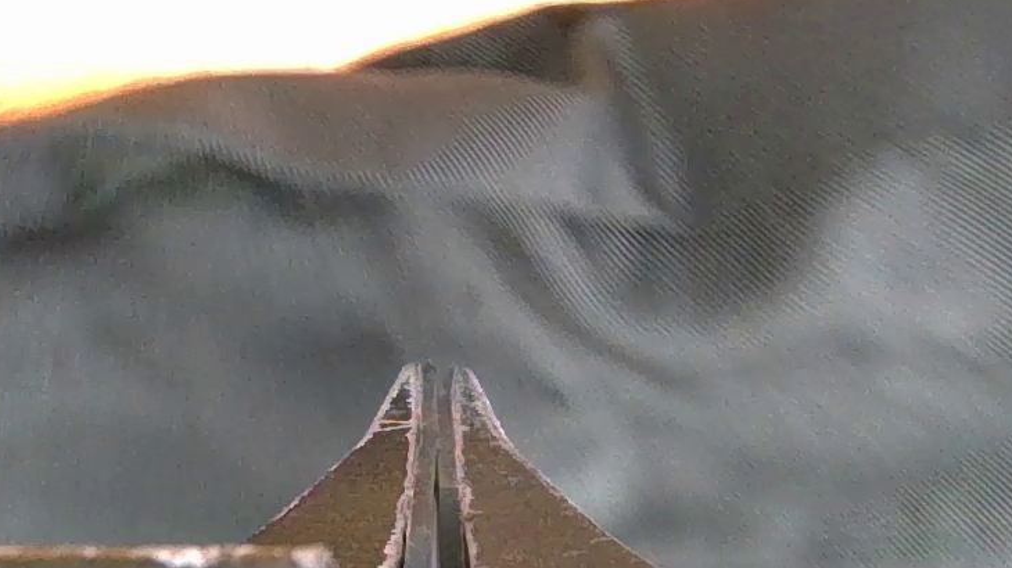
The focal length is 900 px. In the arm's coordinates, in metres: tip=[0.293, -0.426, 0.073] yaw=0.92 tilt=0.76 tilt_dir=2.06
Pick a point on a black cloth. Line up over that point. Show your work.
Black cloth: pixel (846, 230)
Where the gripper would land: (386, 349)
Error right in the image ≈ 0.082 m
Error up in the image ≈ 0.025 m
Image right, in the arm's axes = (cos(yaw), sin(yaw)) = (cos(0.92), sin(0.92)) = (0.606, 0.796)
Image up, in the arm's axes = (-sin(yaw), cos(yaw)) = (-0.796, 0.606)
Move = error right * image right + error up * image up = 0.082 * (0.606, 0.796) + 0.025 * (-0.796, 0.606) = (0.030, 0.080) m
Target = tip + move = (0.293, -0.426) + (0.030, 0.080) = (0.323, -0.346) m
Distance to move = sqrt(0.030^2 + 0.080^2) = 0.085 m
Already lined up (within 0.02 m)? 0.085 >= 0.02, so no
